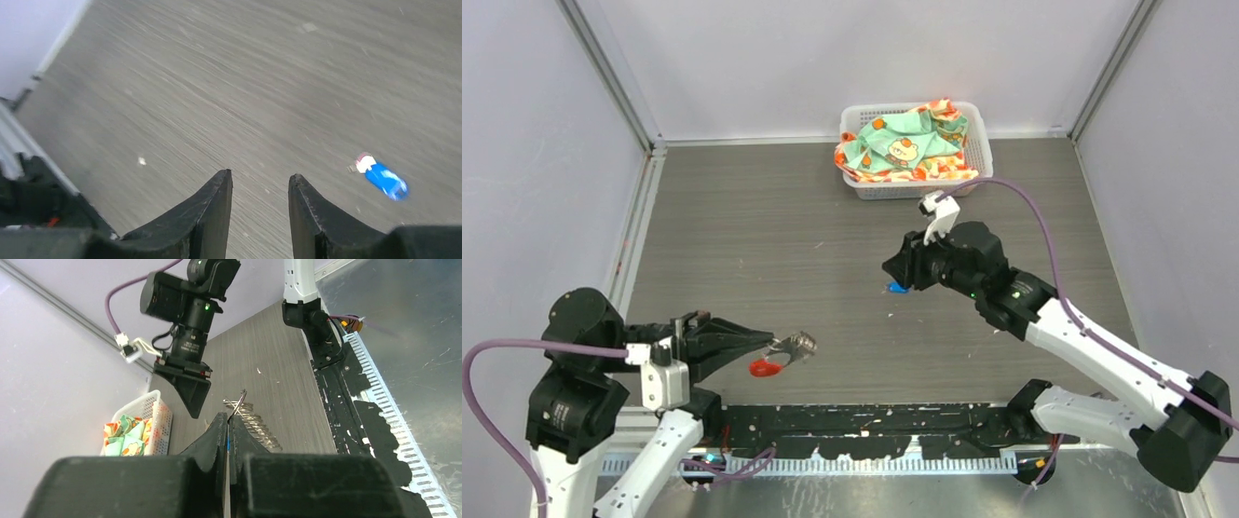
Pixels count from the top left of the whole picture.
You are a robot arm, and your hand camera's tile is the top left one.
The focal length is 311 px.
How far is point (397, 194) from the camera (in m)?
0.315
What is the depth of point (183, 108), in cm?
44.1
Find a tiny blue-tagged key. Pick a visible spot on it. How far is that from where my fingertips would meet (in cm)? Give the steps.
Where the fingertips would meet: pixel (258, 180), depth ~ 14.9 cm
Tiny blue-tagged key: pixel (384, 179), depth ~ 32.0 cm
Forward = object depth - fingertip depth = 32.0 - 14.9 = 17.1 cm
Right of the fingertips ~ 12.7 cm
Down from the fingertips ~ 2.1 cm
Total distance = sqrt(forward**2 + right**2 + down**2) = sqrt(17.1**2 + 12.7**2 + 2.1**2) = 21.4 cm
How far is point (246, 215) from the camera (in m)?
0.368
